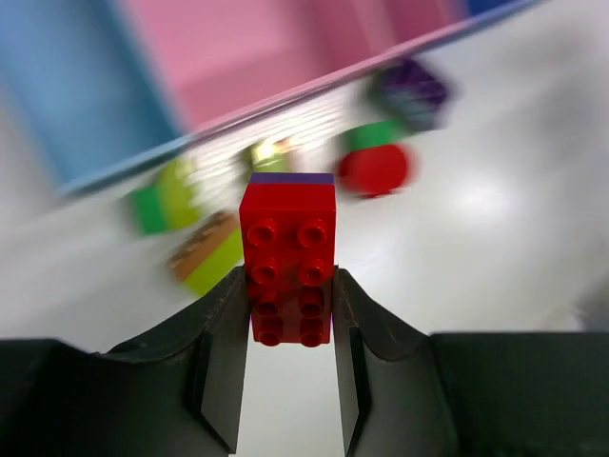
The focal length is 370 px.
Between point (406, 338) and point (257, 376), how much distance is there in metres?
0.266

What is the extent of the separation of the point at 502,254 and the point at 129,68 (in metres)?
0.407

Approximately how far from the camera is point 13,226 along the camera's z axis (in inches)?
9.54

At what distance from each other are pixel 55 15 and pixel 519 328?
1.725 feet

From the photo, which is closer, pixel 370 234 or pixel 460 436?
pixel 460 436

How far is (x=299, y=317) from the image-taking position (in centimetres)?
14.6

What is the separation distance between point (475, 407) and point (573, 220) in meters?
0.542

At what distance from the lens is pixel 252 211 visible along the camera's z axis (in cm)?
12.1

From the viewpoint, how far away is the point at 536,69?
1.394ft

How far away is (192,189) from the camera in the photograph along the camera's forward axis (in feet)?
0.846

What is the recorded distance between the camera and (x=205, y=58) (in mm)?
280

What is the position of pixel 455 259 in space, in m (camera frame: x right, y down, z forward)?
(0.156, 0.032, 0.393)

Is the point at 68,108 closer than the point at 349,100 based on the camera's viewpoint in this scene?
Yes

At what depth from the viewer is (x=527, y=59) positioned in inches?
16.47

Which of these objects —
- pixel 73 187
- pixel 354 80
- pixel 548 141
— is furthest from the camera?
pixel 548 141

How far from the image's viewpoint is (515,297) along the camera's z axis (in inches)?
17.02

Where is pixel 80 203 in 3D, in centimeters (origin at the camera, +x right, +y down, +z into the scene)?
(-15.8, -1.8, 25.7)
